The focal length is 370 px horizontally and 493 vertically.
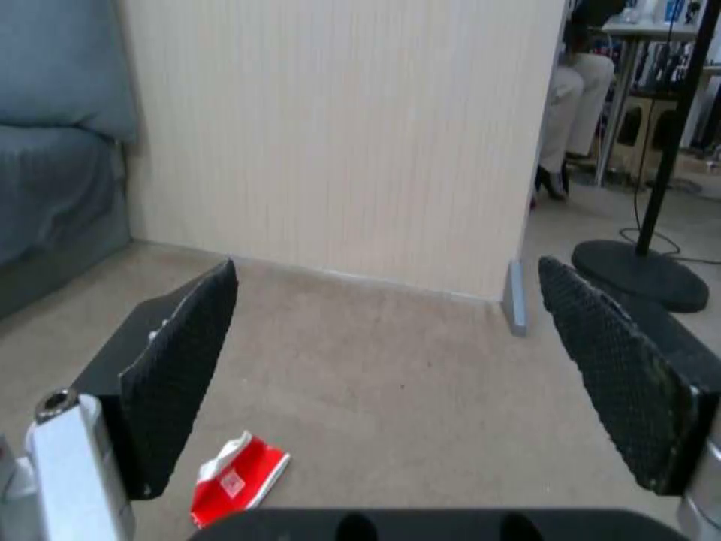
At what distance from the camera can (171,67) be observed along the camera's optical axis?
103.6 cm

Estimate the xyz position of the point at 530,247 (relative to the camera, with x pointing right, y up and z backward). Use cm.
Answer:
(67.7, 6.9, -146.3)

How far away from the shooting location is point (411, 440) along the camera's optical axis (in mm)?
678

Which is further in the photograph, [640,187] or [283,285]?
[640,187]

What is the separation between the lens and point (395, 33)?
3.016 feet

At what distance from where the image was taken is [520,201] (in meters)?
0.992

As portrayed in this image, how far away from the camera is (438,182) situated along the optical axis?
1012 millimetres

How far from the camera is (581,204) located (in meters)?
2.020

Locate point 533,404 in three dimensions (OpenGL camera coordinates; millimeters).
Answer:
(366, -217, -776)

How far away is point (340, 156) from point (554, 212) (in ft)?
4.366

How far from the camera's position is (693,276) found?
1272 millimetres

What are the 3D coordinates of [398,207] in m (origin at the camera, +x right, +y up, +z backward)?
(0.101, 0.136, -1.050)

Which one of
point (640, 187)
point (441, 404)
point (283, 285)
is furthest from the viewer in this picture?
point (640, 187)

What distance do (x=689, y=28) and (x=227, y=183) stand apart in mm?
2532

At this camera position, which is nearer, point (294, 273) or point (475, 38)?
point (475, 38)

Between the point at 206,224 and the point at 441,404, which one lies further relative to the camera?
the point at 206,224

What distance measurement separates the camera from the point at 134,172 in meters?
1.151

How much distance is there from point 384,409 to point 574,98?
5.264 feet

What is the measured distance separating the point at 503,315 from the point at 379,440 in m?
0.544

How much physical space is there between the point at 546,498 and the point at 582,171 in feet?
8.511

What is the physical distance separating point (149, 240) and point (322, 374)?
2.620ft

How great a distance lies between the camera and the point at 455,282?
108.8 cm

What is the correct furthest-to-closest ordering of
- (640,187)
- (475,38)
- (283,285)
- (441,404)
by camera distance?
(640,187)
(283,285)
(475,38)
(441,404)
